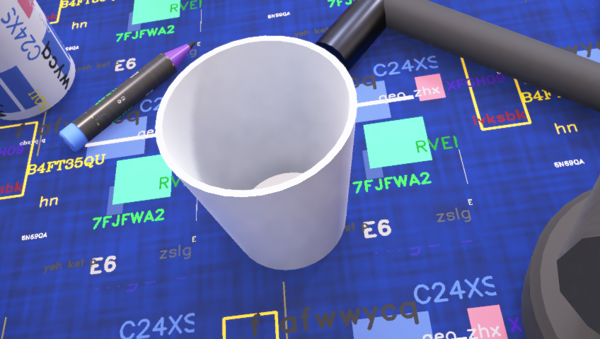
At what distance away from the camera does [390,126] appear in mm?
385

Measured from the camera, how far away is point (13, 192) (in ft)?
1.307

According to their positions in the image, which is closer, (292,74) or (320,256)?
(292,74)

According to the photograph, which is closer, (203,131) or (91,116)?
(203,131)

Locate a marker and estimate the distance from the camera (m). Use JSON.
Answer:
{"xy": [123, 97], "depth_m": 0.410}

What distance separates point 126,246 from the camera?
365 mm

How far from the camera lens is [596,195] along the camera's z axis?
212 mm

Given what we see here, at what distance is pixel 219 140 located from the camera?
1.092ft

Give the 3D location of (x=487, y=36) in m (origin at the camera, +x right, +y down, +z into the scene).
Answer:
(0.108, -0.077, 0.379)

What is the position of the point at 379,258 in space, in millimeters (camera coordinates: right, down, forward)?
(41, 46, 339)

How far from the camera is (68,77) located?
16.94 inches

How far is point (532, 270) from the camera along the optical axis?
290 mm

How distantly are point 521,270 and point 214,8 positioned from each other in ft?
0.901

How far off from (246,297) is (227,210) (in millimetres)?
79

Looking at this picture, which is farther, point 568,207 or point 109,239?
point 109,239

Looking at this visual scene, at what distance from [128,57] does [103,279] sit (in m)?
0.166

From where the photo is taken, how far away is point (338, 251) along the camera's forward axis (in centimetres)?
34.4

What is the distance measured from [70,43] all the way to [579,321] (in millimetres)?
372
